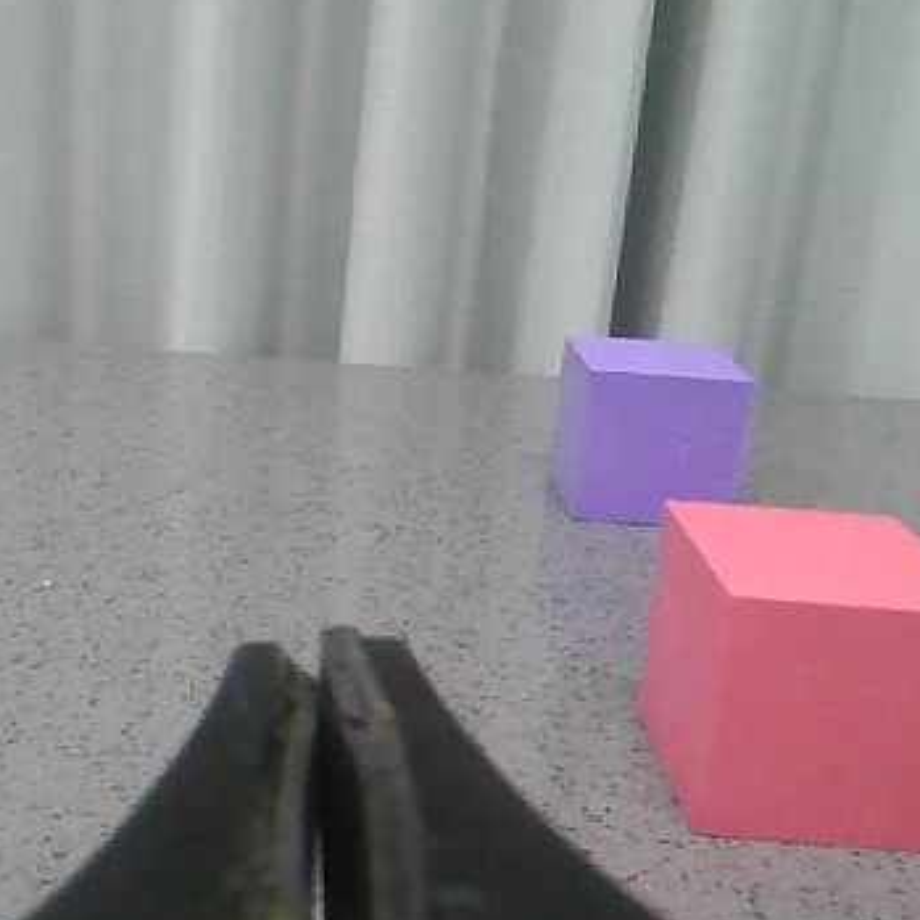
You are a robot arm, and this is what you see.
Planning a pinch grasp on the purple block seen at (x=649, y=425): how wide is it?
7.6 cm

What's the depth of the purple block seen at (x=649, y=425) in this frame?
47.8 cm

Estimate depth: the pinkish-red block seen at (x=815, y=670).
28.5 cm

